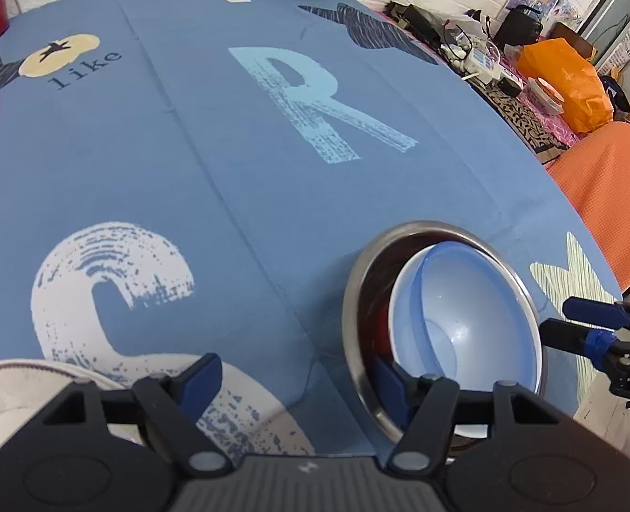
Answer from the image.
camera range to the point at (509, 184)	358 mm
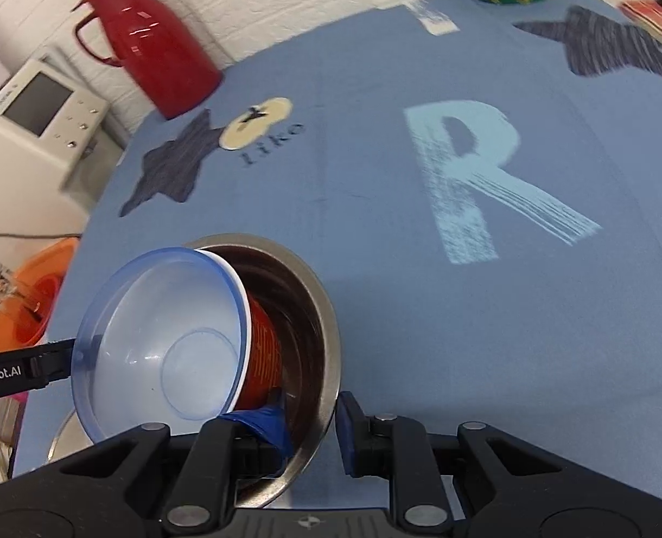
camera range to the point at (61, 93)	635 mm
